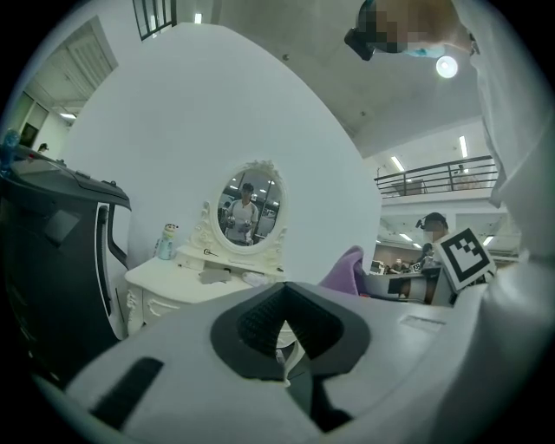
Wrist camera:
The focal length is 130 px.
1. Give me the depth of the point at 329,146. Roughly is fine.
That's 126 cm.
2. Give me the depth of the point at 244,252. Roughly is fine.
That's 91 cm.
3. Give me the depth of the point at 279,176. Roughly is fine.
That's 99 cm.
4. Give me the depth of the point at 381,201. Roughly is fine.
That's 170 cm.
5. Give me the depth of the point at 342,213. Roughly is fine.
That's 131 cm.
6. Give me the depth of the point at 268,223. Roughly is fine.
That's 102 cm.
